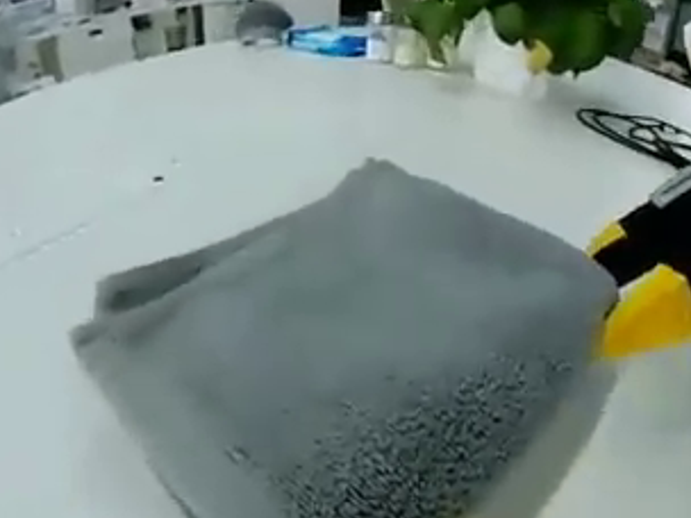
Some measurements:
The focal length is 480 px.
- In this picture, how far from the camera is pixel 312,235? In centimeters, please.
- roughly 21.3 cm
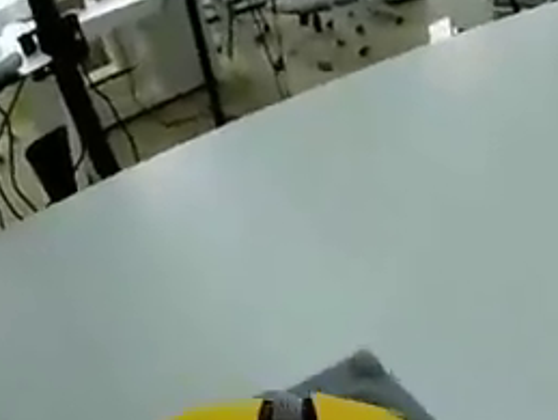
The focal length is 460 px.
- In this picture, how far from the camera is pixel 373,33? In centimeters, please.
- roughly 307.8 cm
